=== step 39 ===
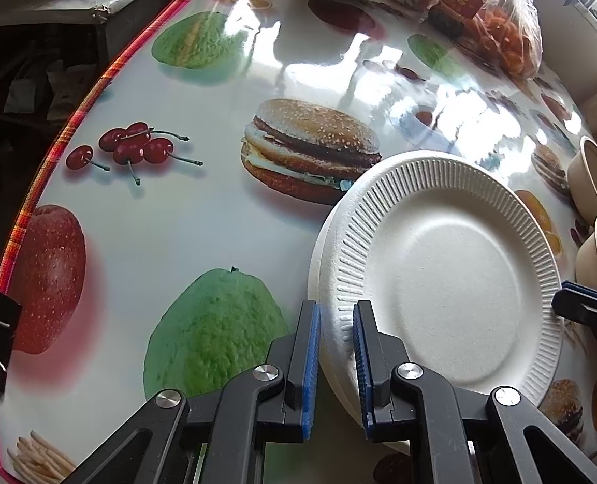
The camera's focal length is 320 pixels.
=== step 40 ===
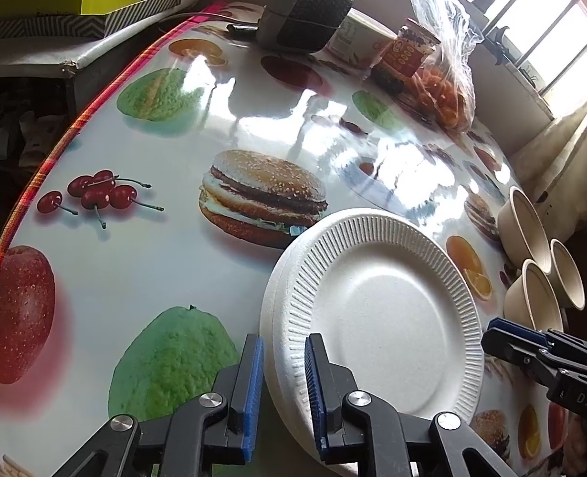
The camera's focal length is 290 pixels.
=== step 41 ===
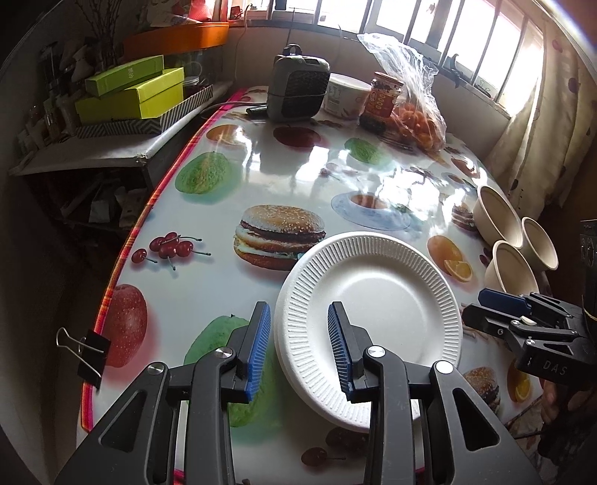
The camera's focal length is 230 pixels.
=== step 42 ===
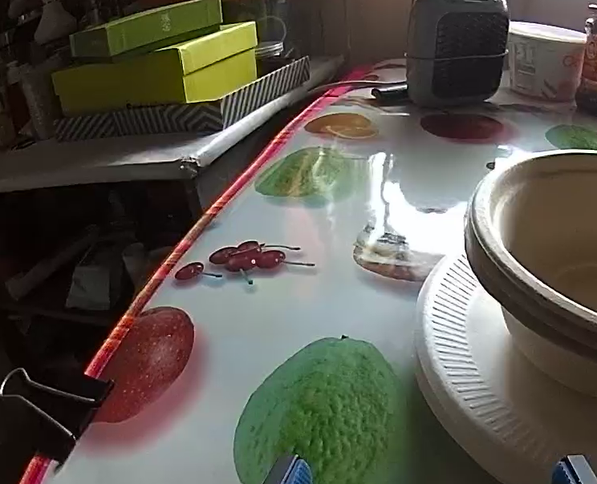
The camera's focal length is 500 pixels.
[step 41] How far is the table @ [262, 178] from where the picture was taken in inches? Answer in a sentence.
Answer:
Its depth is about 11.0 inches.
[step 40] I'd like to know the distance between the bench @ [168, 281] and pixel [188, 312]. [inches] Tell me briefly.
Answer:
0.8 inches
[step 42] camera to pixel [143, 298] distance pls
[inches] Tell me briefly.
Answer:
11.5 inches or so.
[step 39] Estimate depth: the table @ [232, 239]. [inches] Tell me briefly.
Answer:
6.3 inches from the camera.
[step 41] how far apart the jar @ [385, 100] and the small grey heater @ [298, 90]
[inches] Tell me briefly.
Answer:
About 7.2 inches apart.
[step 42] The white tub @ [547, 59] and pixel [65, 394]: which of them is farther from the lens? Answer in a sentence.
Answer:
The farther one is the white tub @ [547, 59].
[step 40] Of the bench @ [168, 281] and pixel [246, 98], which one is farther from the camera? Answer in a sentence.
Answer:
Pixel [246, 98] is the more distant one.
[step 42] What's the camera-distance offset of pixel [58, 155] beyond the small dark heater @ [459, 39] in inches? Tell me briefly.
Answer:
Roughly 6.8 inches farther from the camera.
